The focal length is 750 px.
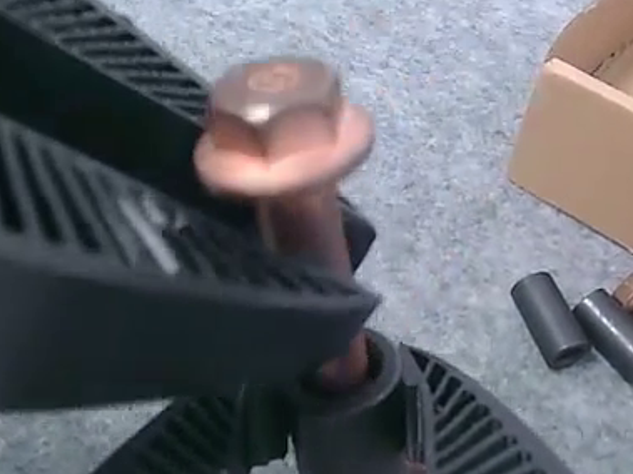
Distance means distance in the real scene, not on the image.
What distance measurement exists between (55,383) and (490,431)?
0.197 ft

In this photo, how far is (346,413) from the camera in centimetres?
11.5

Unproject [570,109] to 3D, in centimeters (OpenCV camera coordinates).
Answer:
(10.2, -5.1, 29.4)

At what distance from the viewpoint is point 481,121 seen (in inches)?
14.44

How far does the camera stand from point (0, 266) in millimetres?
64

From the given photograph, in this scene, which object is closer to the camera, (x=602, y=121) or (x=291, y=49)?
(x=602, y=121)

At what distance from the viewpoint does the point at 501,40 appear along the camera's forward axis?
0.41 metres

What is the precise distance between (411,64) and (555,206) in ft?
0.37

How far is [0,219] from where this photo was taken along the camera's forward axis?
2.76 inches

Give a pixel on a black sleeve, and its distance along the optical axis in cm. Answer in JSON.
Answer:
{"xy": [344, 446], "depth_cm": 12.0}

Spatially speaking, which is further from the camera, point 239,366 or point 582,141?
point 582,141

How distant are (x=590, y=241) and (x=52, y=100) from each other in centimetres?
27.1

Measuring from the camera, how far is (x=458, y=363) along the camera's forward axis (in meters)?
0.28

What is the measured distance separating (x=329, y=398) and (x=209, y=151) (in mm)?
47

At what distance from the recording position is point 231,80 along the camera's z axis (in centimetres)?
8.8

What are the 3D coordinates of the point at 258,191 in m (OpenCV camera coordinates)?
(-0.007, -0.005, 0.087)

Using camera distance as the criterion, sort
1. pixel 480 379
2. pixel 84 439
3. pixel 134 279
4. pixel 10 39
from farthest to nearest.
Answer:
pixel 480 379 > pixel 84 439 > pixel 10 39 > pixel 134 279

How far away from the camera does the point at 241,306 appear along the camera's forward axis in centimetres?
8.0
